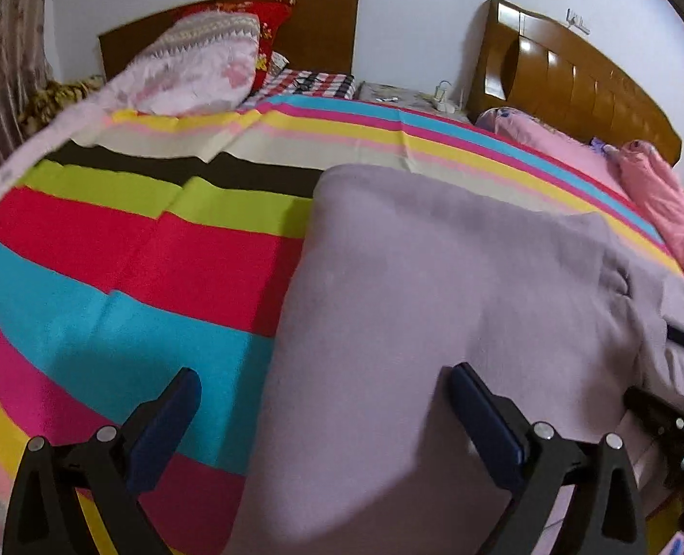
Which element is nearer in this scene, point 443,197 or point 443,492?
point 443,492

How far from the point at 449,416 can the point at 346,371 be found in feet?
0.138

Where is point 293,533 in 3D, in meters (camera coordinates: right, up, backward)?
(-0.014, -0.079, -0.067)

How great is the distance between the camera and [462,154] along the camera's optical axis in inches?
11.96

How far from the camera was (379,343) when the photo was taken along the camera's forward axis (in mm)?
105

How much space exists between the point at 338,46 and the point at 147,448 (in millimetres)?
1539

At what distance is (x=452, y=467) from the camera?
0.273 feet

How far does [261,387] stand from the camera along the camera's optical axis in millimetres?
117

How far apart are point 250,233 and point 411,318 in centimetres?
11.0

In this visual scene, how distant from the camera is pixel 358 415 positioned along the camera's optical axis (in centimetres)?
9.0

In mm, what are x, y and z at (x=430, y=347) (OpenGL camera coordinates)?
(34, -26, -109)

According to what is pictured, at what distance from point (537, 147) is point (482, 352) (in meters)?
1.034

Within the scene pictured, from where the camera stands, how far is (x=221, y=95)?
695 millimetres

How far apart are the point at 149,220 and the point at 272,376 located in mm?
140

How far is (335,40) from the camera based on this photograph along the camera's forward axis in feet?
3.529

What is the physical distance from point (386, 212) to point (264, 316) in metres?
0.077

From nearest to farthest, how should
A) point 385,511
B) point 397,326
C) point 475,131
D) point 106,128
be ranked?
1. point 385,511
2. point 397,326
3. point 106,128
4. point 475,131

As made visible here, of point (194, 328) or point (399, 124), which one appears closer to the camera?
point (194, 328)

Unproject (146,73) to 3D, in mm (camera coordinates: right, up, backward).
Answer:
(-728, 801, -763)

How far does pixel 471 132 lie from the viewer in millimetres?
371

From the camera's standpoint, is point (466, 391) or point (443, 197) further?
point (443, 197)

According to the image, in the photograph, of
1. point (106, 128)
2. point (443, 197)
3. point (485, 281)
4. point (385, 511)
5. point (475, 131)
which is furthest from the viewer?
point (475, 131)

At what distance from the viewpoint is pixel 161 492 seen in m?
0.079
